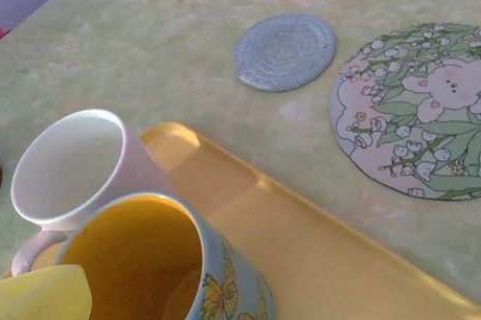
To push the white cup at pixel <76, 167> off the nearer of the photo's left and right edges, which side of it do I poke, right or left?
Right.

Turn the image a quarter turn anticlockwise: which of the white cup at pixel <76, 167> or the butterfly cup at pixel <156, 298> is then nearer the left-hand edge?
The white cup.

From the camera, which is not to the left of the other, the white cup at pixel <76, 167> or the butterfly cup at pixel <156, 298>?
The butterfly cup.

